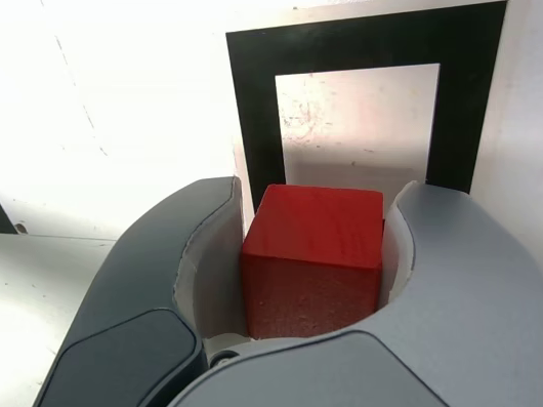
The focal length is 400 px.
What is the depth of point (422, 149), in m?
0.17
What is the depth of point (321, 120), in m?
0.17
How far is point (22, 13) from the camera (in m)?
0.18
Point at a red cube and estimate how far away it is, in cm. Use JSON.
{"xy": [311, 245], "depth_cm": 11.5}
